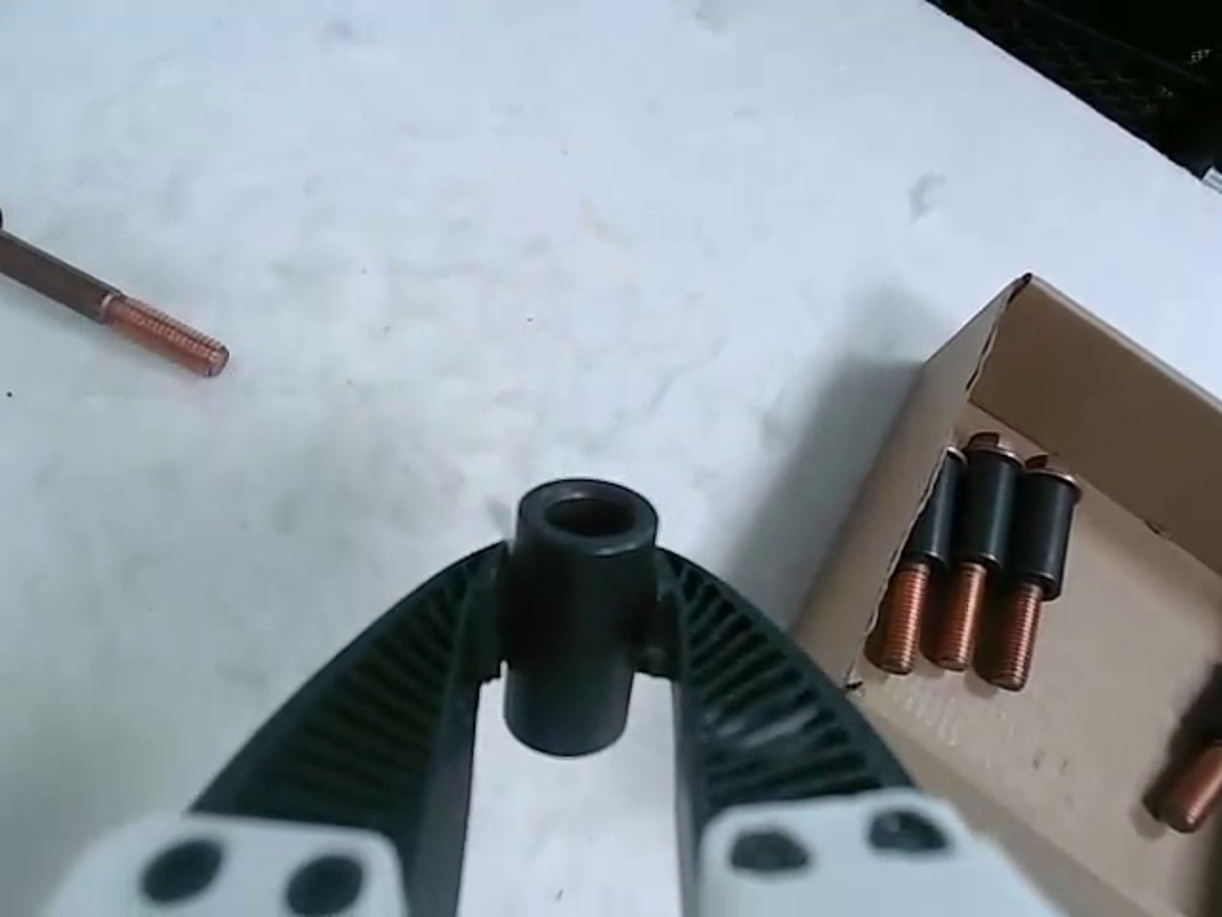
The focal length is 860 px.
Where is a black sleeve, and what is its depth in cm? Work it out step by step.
Position in the image: (579, 621)
Edges: (588, 480), (588, 753)
Apparent size = 753 - 480 = 273 px
Actual size ≈ 4.1 cm
Depth = focal length · actual size / apparent size = 860 · 4.1 / 273 = 12.9 cm
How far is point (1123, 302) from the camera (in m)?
0.336
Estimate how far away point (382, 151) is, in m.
0.268
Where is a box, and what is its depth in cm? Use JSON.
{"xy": [1096, 392], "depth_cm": 25.9}
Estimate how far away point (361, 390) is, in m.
0.227
